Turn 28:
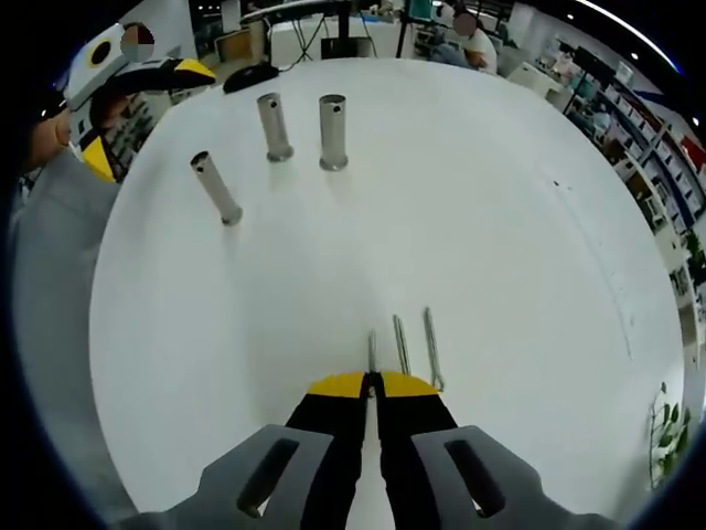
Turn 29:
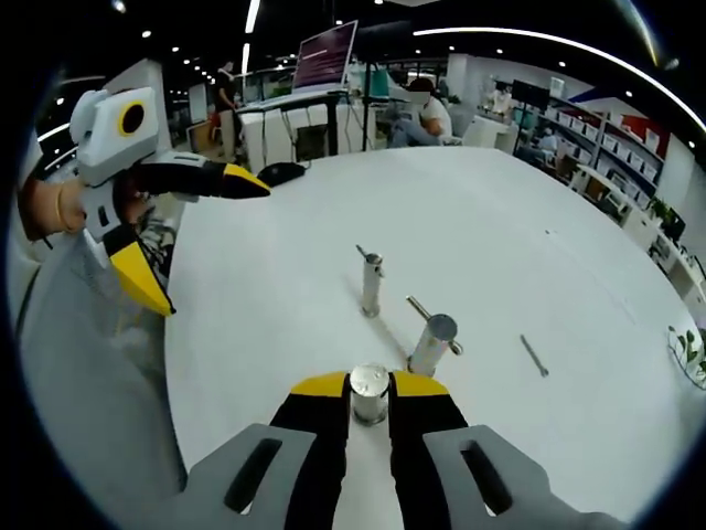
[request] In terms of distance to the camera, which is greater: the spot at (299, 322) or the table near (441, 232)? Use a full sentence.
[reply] Between the spot at (299, 322) and the table near (441, 232), the object deeper in the scene is the table near (441, 232).
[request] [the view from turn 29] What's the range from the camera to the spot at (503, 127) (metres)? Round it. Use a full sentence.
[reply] From the lens, the spot at (503, 127) is about 2.68 m away.
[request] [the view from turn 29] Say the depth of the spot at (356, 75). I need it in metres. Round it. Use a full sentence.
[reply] The spot at (356, 75) lies at roughly 1.91 m from the camera.
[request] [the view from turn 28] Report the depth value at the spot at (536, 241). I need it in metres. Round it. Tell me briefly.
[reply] The depth at the spot at (536, 241) is 0.17 m.
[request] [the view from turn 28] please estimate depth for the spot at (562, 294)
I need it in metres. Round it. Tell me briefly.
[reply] The depth at the spot at (562, 294) is 0.15 m.
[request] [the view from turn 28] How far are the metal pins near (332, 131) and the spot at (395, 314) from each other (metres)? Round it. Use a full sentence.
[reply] A straight line from the metal pins near (332, 131) to the spot at (395, 314) would be 0.14 m long.
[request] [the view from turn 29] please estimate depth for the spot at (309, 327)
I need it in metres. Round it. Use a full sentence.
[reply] The estimated depth of the spot at (309, 327) from the camera is 0.20 m.
